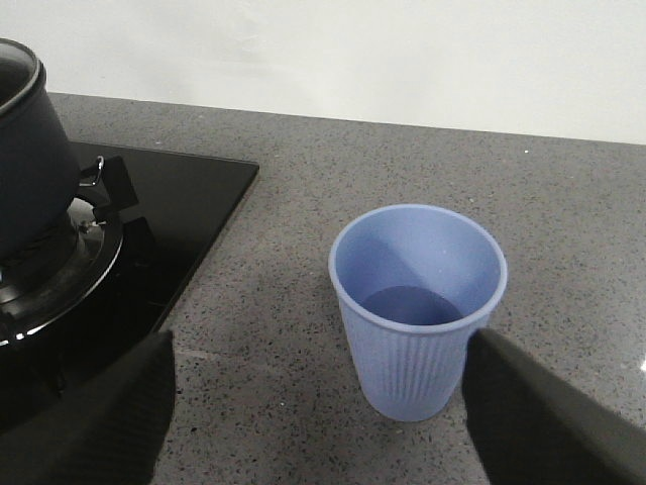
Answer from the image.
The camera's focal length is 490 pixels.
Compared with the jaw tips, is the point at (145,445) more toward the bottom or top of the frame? bottom
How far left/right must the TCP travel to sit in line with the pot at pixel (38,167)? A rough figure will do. left 18 cm
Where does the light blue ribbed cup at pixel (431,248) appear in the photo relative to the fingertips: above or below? above
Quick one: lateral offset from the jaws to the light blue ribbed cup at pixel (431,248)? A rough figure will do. right 6 cm
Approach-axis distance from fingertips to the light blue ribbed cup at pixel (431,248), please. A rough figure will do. about 15 cm
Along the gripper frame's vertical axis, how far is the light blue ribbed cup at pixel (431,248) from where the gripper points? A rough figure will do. down 3 cm
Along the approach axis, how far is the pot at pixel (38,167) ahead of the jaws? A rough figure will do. about 22 cm
